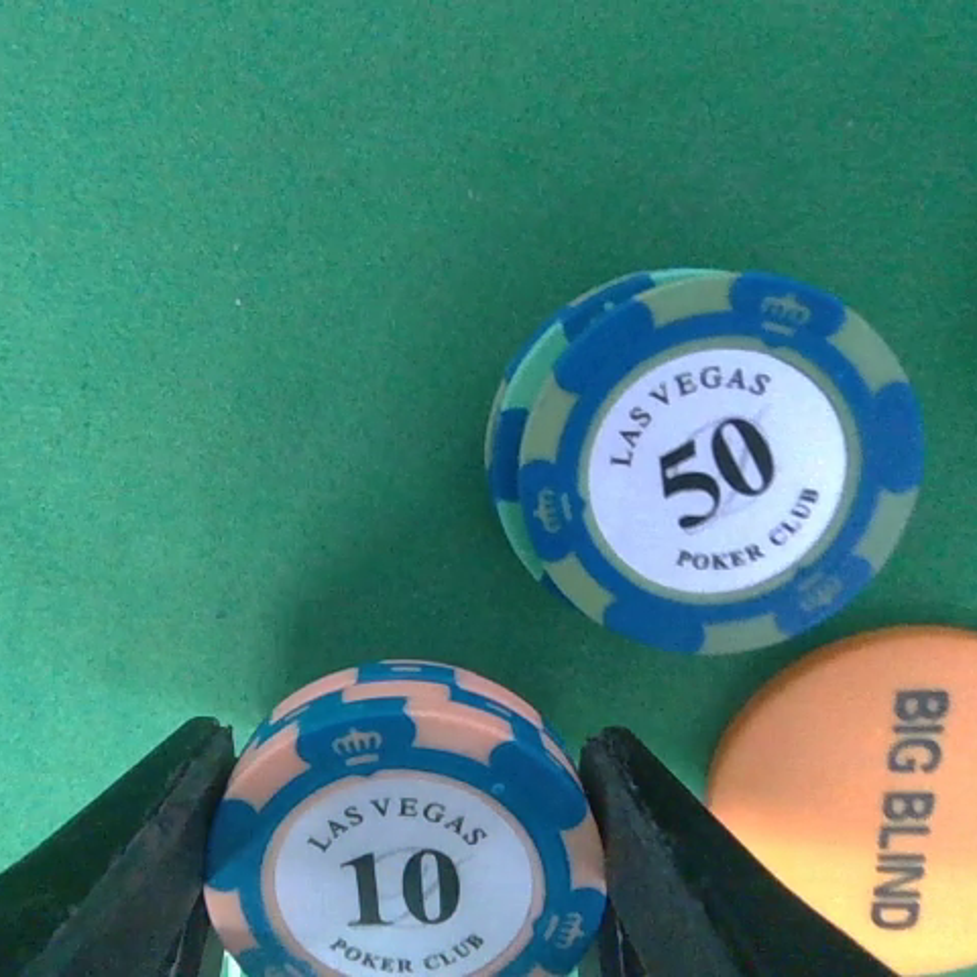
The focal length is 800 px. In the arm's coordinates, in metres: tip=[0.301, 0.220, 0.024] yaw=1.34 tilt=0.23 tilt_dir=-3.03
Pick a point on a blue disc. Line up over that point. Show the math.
Blue disc: at (721, 469)
Where the gripper would land: (412, 769)
Gap right in the image ~ 0.032 m
Gap up in the image ~ 0.038 m
Image right, in the arm's axes = (cos(yaw), sin(yaw)) = (cos(1.34), sin(1.34)) = (0.229, 0.973)
Image up, in the arm's axes = (-sin(yaw), cos(yaw)) = (-0.973, 0.229)
Move = gap right * image right + gap up * image up = 0.032 * (0.229, 0.973) + 0.038 * (-0.973, 0.229) = (-0.030, 0.040) m
Goal = tip + move = (0.301, 0.220) + (-0.030, 0.040) = (0.271, 0.260) m
Length of the move = sqrt((-0.030)**2 + 0.040**2) = 0.050 m
Lined up already (within 0.02 m)? 0.050 >= 0.02, so no
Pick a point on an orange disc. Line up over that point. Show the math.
Orange disc: at (884, 774)
Where the gripper would land: (412, 769)
Gap right in the image ~ 0.058 m
Gap up in the image ~ -0.002 m
Image right, in the arm's axes = (cos(yaw), sin(yaw)) = (cos(1.34), sin(1.34)) = (0.229, 0.973)
Image up, in the arm's axes = (-sin(yaw), cos(yaw)) = (-0.973, 0.229)
Move = gap right * image right + gap up * image up = 0.058 * (0.229, 0.973) + (-0.002) * (-0.973, 0.229) = (0.015, 0.056) m
Goal = tip + move = (0.301, 0.220) + (0.015, 0.056) = (0.316, 0.276) m
Length of the move = sqrt(0.015**2 + 0.056**2) = 0.058 m
Lined up already (within 0.02 m)? 0.058 >= 0.02, so no
